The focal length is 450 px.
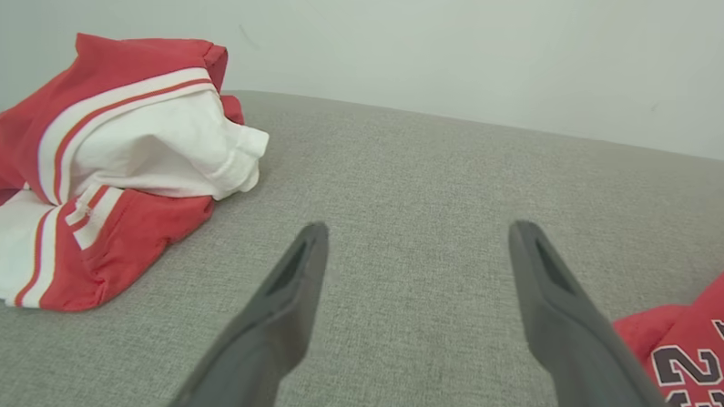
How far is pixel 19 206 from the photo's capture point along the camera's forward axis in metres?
0.29

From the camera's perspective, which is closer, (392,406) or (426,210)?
(392,406)

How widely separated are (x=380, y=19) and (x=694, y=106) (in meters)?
0.45

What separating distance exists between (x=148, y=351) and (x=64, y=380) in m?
0.04

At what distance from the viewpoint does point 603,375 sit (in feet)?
0.21

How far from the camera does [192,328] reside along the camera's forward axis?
0.23 metres

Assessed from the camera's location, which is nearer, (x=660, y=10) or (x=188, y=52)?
(x=188, y=52)

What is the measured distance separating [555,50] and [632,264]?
0.41m

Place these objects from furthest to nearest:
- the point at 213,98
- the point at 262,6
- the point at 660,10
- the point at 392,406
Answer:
the point at 262,6
the point at 660,10
the point at 213,98
the point at 392,406

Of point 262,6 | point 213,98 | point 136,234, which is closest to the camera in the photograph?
point 136,234

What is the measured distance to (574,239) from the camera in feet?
0.91

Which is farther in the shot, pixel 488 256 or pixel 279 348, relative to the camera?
pixel 488 256

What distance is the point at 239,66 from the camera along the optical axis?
675mm

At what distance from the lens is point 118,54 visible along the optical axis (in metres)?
0.28

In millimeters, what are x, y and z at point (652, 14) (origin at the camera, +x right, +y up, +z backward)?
(368, 243, -524)

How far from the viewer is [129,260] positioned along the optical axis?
0.816ft

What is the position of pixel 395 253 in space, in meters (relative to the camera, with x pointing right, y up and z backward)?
(0.020, -0.031, -0.265)

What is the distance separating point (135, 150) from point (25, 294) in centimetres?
9.2

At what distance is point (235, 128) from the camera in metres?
0.30

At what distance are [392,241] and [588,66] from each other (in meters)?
0.46

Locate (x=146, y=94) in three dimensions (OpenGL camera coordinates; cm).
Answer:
(-12.8, 6.5, -27.6)

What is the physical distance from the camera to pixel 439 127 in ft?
1.45

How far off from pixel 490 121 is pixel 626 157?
0.831 ft
